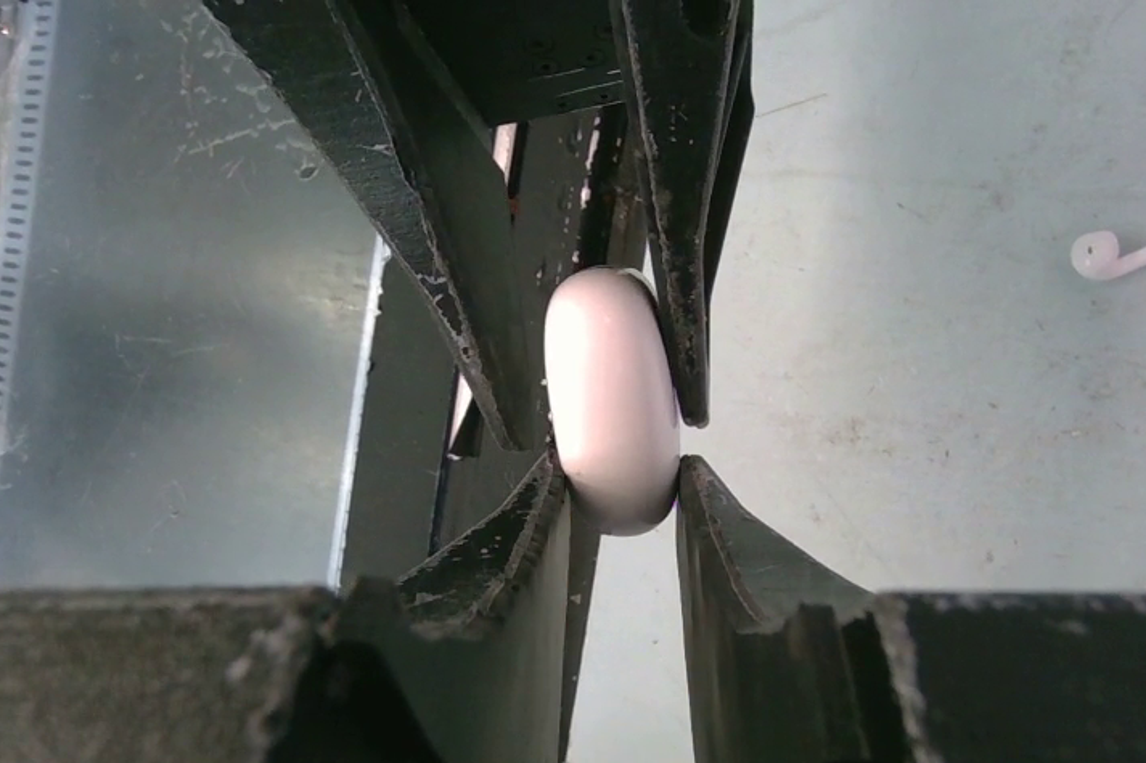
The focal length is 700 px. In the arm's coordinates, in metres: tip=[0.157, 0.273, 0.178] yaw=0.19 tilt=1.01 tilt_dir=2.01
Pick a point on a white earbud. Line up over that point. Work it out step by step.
White earbud: pixel (1100, 261)
Where the gripper would land: (768, 452)
Error right in the image ≈ 0.128 m
Error up in the image ≈ 0.070 m
Image right, in the arm's axes = (cos(yaw), sin(yaw)) = (cos(0.19), sin(0.19)) = (0.982, 0.189)
Image up, in the arm's axes = (-sin(yaw), cos(yaw)) = (-0.189, 0.982)
Move = error right × image right + error up × image up = 0.128 × (0.982, 0.189) + 0.070 × (-0.189, 0.982) = (0.112, 0.093) m
New position = tip + move = (0.157, 0.273) + (0.112, 0.093) = (0.269, 0.366) m
Length of the move = √(0.112² + 0.093²) = 0.146 m
Lined up to begin with (within 0.02 m)? 0.146 ≥ 0.02, so no
